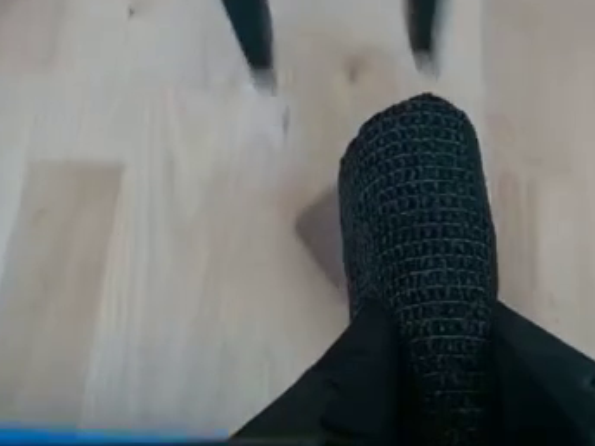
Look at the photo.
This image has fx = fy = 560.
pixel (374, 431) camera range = 60 millimeters
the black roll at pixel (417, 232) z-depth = 96 millimeters
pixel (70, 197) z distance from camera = 297 millimeters
